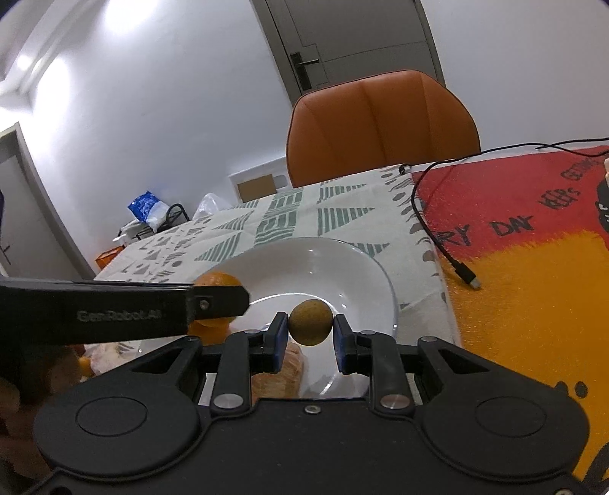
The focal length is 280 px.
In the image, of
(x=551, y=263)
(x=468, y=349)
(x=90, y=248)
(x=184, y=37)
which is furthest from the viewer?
(x=90, y=248)

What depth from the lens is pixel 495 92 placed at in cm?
81.6

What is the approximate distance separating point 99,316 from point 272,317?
6.58 inches

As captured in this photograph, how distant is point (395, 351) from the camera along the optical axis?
0.270 ft

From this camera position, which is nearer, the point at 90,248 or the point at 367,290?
the point at 367,290

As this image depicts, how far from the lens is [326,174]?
2.154 feet

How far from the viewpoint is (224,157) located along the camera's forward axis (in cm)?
170.8

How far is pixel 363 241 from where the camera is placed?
0.942 feet

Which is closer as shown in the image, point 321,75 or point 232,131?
point 321,75

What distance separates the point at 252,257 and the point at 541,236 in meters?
0.289

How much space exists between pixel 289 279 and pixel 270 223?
0.536 ft

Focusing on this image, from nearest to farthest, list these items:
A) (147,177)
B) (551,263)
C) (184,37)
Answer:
(551,263) < (184,37) < (147,177)

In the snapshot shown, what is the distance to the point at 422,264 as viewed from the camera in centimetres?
21.6

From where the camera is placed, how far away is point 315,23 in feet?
3.910

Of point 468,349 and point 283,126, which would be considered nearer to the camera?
point 468,349

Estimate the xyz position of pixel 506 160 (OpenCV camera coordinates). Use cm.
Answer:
(30.4, -14.3, 35.5)

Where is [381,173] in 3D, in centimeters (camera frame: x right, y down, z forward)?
(11.0, -12.4, 43.1)

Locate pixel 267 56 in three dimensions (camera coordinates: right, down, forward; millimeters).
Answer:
(-259, -1113, 1329)

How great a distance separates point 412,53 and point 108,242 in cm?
288.0

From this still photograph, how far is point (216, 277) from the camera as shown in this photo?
18.1cm

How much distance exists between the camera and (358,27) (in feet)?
3.881

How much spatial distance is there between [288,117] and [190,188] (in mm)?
863

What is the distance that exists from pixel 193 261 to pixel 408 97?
2.033 ft
